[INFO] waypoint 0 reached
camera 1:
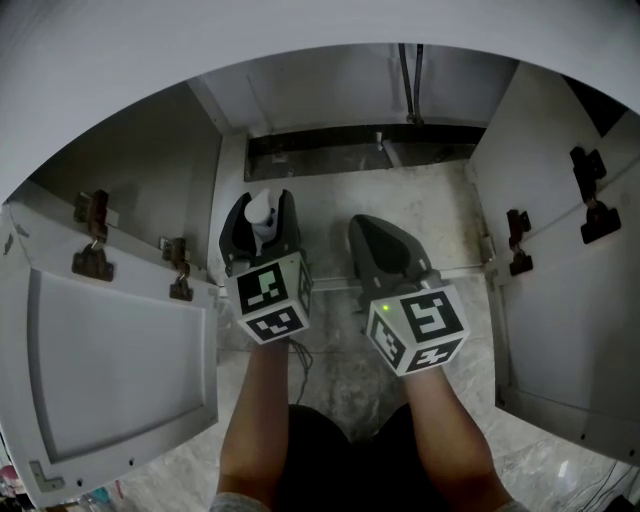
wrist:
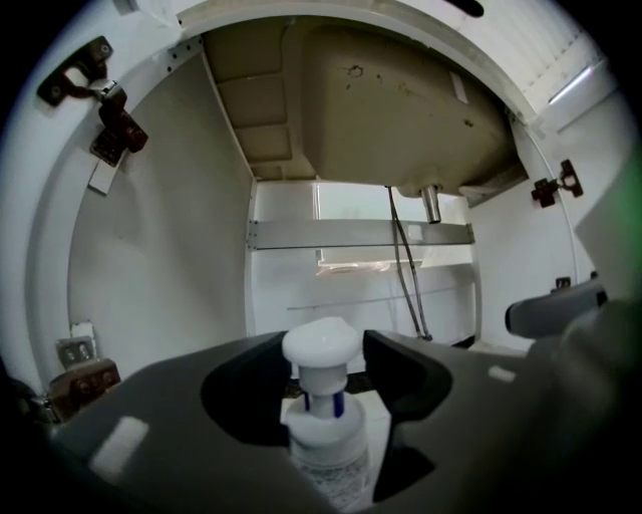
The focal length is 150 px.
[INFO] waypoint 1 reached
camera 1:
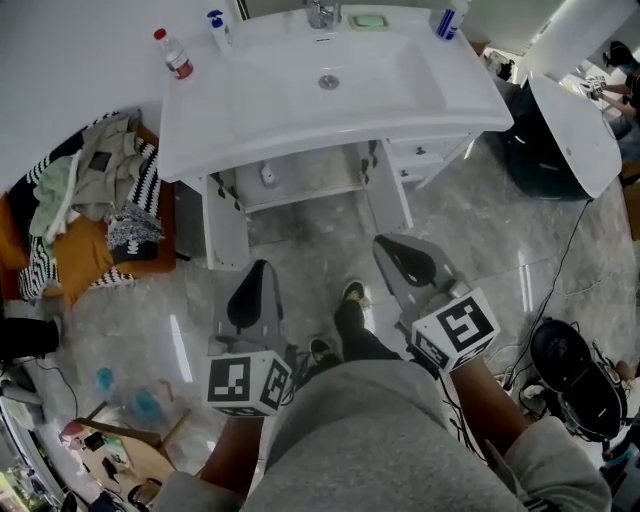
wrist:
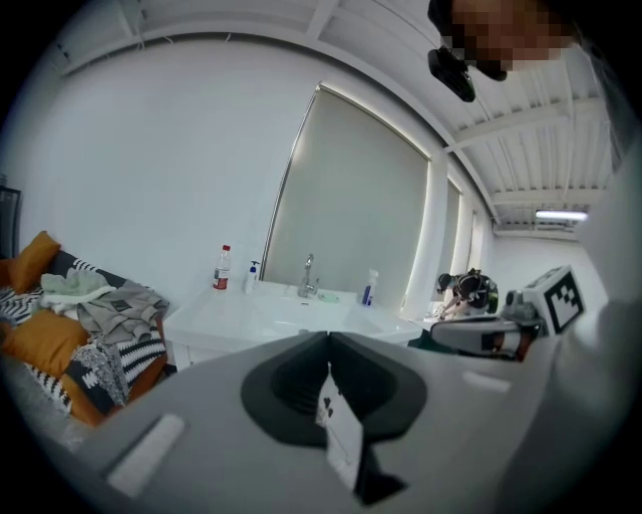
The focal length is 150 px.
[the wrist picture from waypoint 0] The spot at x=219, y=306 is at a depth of 24 cm.
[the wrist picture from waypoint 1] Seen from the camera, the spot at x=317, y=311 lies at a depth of 77 cm.
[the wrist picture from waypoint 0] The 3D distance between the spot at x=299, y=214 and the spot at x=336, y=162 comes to 22 cm.
